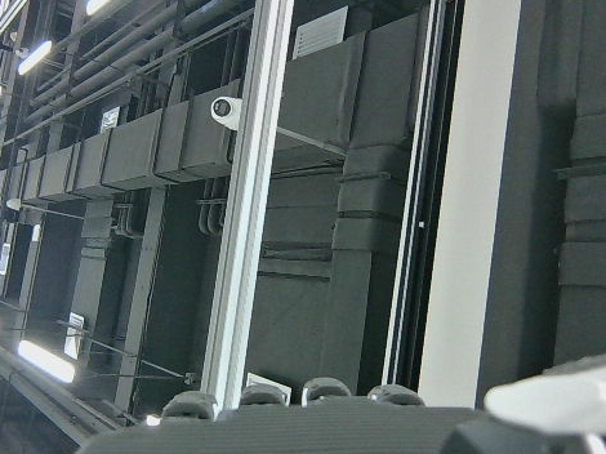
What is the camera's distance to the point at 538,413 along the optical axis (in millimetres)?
92

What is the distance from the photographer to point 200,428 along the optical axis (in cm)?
11.6

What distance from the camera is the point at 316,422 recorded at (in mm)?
121

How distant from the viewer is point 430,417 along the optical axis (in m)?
0.126

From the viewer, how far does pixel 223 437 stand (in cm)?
11.1

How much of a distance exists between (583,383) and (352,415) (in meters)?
0.049

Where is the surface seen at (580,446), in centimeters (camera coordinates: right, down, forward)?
(4.0, 3.2, 8.6)

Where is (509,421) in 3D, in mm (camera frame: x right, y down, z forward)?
(32, 31, 93)

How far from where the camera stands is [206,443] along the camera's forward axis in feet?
0.360

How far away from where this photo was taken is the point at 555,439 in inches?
3.50

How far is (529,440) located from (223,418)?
71 mm

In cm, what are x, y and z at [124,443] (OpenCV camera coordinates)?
(-3.4, 4.1, 10.9)

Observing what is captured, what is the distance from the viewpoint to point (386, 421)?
122mm

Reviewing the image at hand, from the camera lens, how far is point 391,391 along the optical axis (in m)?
0.187
